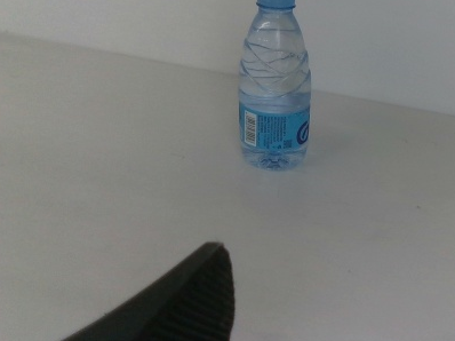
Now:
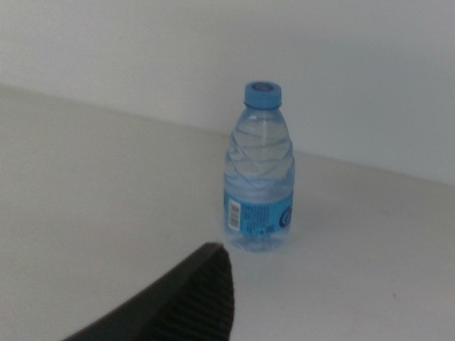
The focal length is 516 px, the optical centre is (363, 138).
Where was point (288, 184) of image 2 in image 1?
[305, 96]
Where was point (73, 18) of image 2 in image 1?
out of view
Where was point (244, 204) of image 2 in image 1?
[260, 114]
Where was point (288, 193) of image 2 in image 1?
[305, 106]
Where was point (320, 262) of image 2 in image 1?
[340, 180]
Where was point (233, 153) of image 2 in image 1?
[248, 62]
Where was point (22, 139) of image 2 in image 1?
[33, 76]
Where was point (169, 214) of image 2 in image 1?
[184, 138]
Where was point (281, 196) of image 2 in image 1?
[298, 107]
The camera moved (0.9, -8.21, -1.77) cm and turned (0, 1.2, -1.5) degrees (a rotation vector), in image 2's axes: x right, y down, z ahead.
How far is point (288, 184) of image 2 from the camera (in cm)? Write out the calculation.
In image 1: (305, 96)
Lens distortion: small
With the camera's turn undone = (305, 96) rotated by (0, -1.2, 1.5) degrees = (295, 94)
Shift in y = 94 - 184 = -90 px
Pixels from centre = 94 - 138 = -44 px
Depth = (focal length * move down - pixels from centre * move ahead) / shift = (516 * (-8.21) - (-44) * (-1.77)) / (-90) = (-4236.36 - 77.88) / (-90) = -4314.24 / (-90) = 47.9 cm
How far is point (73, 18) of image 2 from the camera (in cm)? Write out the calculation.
In image 1: out of view, so can't triangulate
Depth by eye: about 67.1 cm
